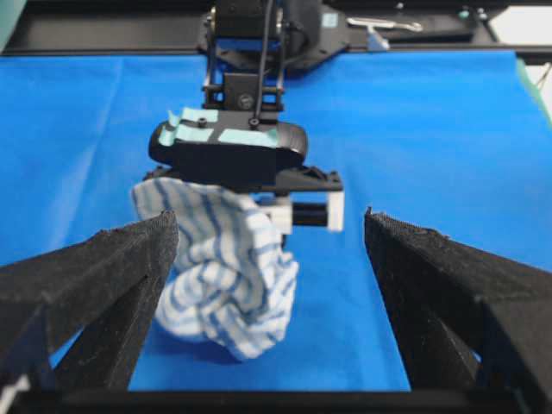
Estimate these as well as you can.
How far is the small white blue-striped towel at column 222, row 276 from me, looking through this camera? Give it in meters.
0.356 m
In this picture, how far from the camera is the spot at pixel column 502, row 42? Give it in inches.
30.2 in
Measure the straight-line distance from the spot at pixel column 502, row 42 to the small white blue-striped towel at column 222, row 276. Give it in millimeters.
611 mm
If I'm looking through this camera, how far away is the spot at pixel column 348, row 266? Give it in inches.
18.9 in
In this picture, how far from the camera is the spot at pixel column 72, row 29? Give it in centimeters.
80.9 cm
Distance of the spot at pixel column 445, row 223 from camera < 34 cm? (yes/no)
no
